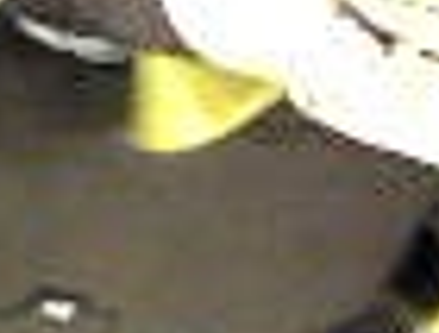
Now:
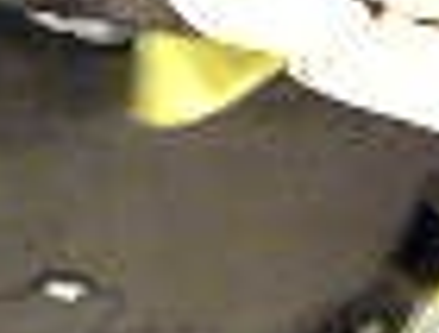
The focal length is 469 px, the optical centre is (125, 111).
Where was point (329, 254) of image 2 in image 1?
[327, 277]
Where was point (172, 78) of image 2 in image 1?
[172, 102]
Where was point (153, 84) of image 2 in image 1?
[153, 107]
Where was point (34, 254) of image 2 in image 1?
[29, 272]
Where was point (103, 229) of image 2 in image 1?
[100, 249]
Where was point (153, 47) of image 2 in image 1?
[154, 69]
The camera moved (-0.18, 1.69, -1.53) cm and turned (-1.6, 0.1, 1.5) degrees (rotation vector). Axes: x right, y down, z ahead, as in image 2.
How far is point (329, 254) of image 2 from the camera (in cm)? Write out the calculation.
In image 1: (327, 277)
Lens distortion: too large to triangulate
Depth ≈ 199.4 cm
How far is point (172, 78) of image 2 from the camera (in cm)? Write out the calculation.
In image 1: (172, 102)
Lens distortion: small
Without the rotation = (172, 102) rotated by (1.6, -0.1, -1.5) degrees = (171, 88)
Shift in y = 88 - 78 = 10 px
Pixels from centre = 88 - 111 = -23 px
Depth = (focal length × move down - pixels from centre × move ahead) / shift = (469 × 1.69 - (-23) × (-1.53)) / 10 = (792.61 - 35.19) / 10 = 757.42 / 10 = 75.7 cm
